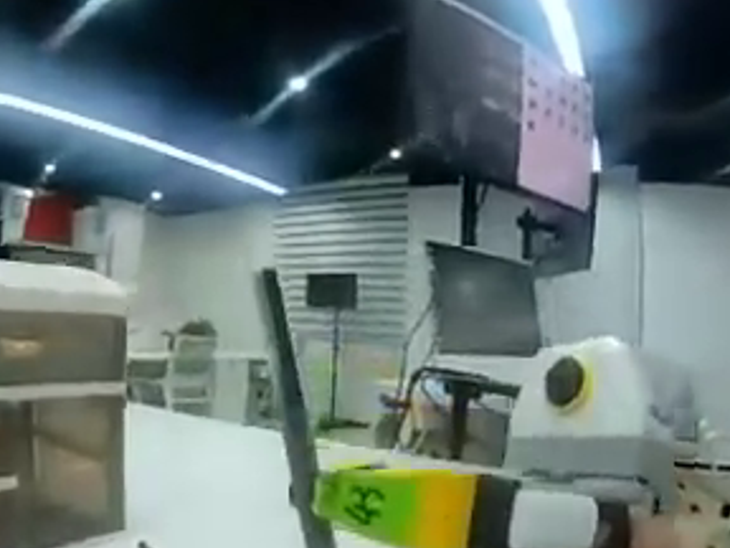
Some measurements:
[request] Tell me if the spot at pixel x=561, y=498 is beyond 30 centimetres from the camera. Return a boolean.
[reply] false
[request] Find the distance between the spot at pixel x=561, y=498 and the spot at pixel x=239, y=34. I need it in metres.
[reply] 3.446
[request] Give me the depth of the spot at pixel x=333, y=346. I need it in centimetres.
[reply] 520.3
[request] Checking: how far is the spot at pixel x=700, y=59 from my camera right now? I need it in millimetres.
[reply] 2759
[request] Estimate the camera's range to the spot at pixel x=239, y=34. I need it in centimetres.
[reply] 309.1
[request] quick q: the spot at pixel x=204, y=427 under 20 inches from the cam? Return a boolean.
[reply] false
